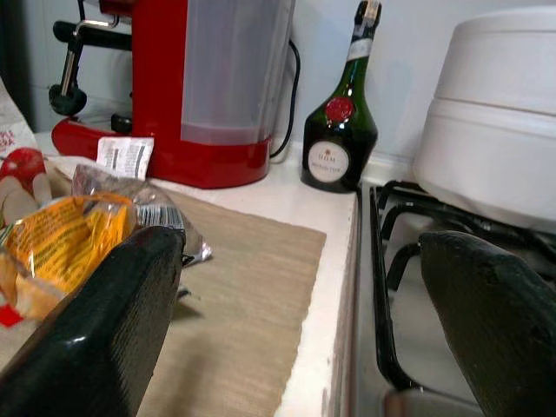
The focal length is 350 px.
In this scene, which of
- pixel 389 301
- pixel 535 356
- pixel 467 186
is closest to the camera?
pixel 535 356

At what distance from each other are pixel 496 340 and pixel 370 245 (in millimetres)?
241

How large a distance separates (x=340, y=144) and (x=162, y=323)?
1.290 ft

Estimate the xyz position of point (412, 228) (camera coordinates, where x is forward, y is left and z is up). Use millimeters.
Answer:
(357, -139, -26)

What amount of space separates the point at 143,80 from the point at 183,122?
0.063 m

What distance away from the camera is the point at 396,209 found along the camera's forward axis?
324mm

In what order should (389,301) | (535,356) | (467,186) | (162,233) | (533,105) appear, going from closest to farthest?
(535,356)
(162,233)
(389,301)
(533,105)
(467,186)

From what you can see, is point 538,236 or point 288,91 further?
point 288,91

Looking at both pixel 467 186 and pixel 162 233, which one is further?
pixel 467 186

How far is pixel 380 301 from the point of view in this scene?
0.218m

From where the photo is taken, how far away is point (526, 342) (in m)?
0.061

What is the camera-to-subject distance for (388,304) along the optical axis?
21.6cm

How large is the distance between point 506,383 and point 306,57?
52.3 centimetres

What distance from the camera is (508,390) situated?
66 mm

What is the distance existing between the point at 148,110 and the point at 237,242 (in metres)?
0.203

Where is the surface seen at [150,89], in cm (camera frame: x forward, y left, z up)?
(38.5, 13.6, 12.3)

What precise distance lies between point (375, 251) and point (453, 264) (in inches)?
8.18

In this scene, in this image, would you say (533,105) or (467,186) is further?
(467,186)

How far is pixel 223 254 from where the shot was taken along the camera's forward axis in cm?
26.6

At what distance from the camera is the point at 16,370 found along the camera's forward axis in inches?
2.01

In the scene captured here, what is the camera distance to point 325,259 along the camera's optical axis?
0.946 feet

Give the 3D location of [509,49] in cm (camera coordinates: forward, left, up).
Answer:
(29.0, -19.3, 12.6)

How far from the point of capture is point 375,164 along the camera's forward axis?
548 millimetres
